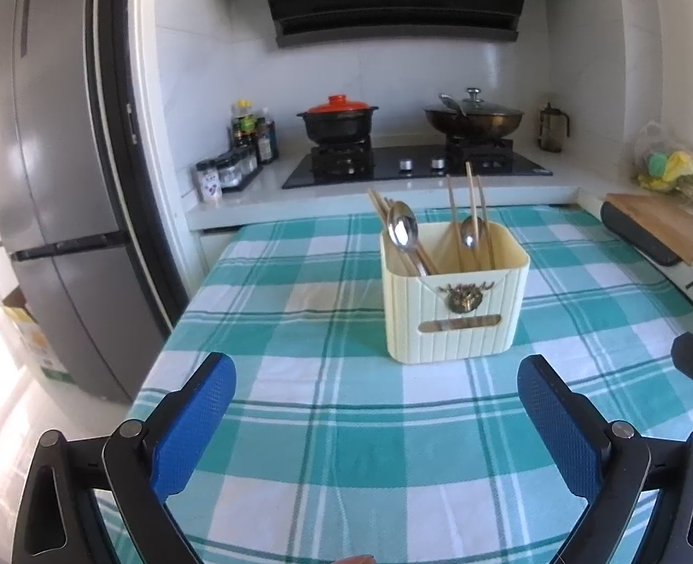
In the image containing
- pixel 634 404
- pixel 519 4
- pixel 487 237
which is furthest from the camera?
pixel 519 4

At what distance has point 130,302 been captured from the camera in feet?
2.90

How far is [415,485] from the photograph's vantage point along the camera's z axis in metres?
0.26

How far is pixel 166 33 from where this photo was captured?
1.924 feet

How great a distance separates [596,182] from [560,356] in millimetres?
674

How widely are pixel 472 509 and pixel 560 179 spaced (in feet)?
2.75

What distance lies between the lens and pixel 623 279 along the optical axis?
1.476 feet

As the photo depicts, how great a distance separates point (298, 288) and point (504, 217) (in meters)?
0.48

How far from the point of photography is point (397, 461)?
288 mm

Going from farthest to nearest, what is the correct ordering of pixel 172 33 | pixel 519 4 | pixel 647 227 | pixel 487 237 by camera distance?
pixel 519 4, pixel 172 33, pixel 647 227, pixel 487 237

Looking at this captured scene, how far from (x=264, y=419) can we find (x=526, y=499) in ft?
0.91

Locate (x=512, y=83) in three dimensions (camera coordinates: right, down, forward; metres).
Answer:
(0.642, -0.775, 1.040)

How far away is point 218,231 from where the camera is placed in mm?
838

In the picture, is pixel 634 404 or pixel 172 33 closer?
pixel 634 404

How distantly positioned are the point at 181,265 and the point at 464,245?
2.268 ft

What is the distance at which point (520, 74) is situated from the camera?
1.01 metres

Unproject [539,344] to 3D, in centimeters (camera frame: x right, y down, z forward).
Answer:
(24.6, 8.4, 38.0)

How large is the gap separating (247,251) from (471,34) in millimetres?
1048

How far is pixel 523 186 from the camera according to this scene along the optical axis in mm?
717

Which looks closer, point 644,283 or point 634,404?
point 634,404

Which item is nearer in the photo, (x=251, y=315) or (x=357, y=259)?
(x=251, y=315)

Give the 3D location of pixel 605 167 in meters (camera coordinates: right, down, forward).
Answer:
(0.821, -0.354, 0.796)

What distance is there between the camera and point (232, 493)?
10.50 inches
